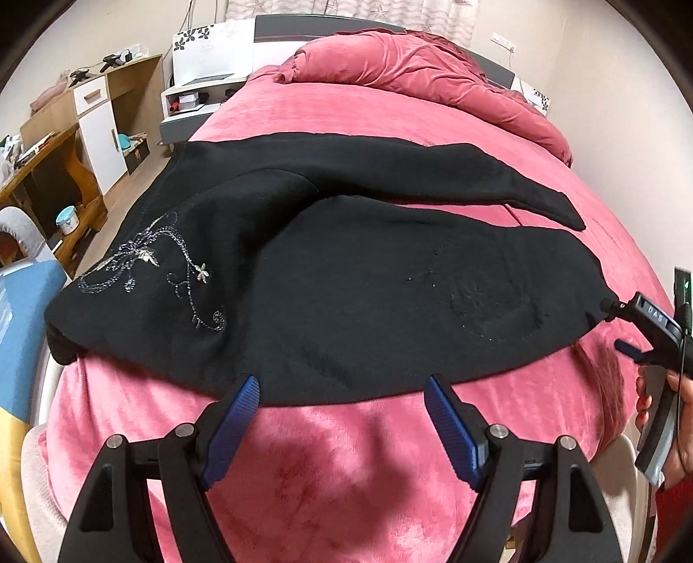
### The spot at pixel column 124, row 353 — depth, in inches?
Approximately 4.5 inches

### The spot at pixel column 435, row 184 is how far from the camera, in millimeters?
Approximately 308 millimeters

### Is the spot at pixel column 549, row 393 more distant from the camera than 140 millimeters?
Yes

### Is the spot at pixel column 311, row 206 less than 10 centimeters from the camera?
No

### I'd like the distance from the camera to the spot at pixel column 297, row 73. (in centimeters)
Approximately 72.3 centimeters

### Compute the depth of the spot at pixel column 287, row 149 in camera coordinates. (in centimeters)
Approximately 29.8 centimeters

